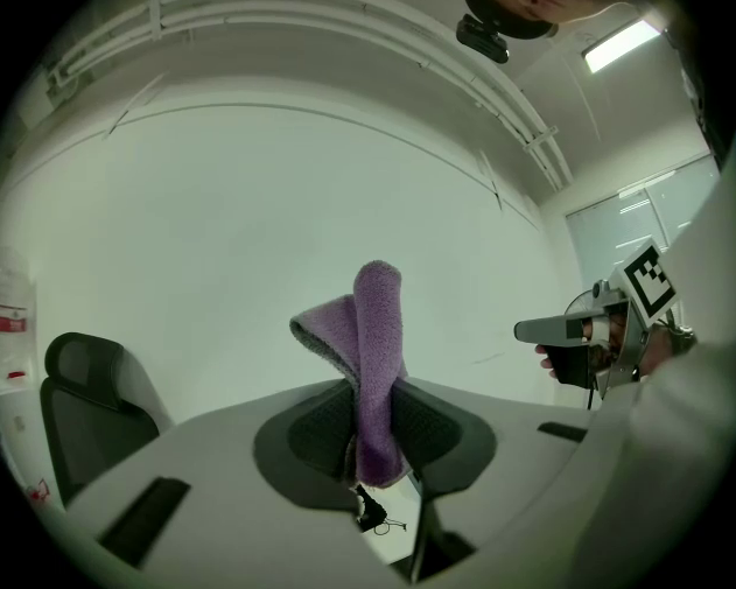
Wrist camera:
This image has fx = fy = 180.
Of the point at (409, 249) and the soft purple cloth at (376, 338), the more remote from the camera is the point at (409, 249).
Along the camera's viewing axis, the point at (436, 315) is 60.3 cm out.
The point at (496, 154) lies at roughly 132.3 cm from the camera.
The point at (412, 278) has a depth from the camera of 58.5 cm.
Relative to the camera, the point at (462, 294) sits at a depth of 67.3 cm.
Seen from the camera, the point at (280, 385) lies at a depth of 38.5 cm.
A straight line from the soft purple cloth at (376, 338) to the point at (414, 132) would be 121.9 cm long.
